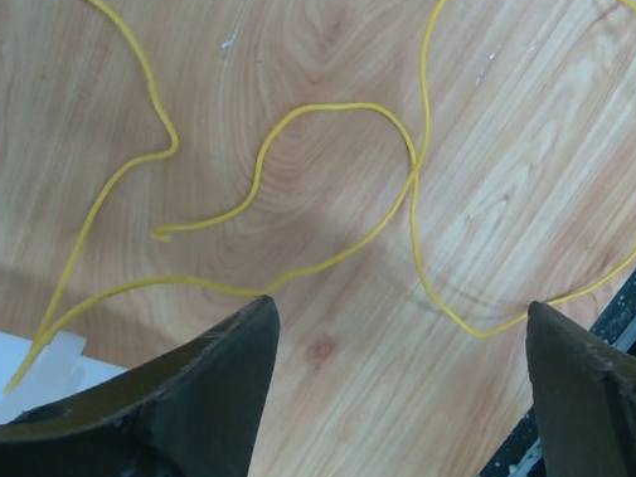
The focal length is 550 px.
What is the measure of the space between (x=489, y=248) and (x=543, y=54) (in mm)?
79

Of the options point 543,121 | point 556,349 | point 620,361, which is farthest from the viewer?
point 543,121

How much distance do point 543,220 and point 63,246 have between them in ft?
0.600

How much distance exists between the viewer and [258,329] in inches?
5.19

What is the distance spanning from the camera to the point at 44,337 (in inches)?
8.55

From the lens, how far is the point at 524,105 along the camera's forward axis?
19.8cm

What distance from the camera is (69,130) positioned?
7.42 inches

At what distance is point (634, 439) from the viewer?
7.3cm

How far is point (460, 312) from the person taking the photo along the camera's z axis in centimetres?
23.3

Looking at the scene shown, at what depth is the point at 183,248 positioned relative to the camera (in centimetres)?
20.9

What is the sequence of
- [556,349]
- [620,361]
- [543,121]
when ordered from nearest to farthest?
[620,361] < [556,349] < [543,121]

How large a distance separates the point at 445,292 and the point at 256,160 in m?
0.096

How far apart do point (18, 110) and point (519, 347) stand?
216 mm

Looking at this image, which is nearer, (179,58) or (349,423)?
(179,58)

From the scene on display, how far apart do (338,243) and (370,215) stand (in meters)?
0.017

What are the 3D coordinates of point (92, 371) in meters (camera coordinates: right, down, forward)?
(-0.083, 0.050, 0.219)

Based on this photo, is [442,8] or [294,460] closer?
[442,8]

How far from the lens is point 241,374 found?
0.389 feet

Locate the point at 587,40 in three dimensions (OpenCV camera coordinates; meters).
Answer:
(0.100, -0.074, 0.190)

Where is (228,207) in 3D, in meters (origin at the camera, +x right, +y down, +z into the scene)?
(-0.031, -0.011, 0.204)

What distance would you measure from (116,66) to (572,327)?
15.5 centimetres

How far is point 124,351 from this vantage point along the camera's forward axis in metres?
0.224
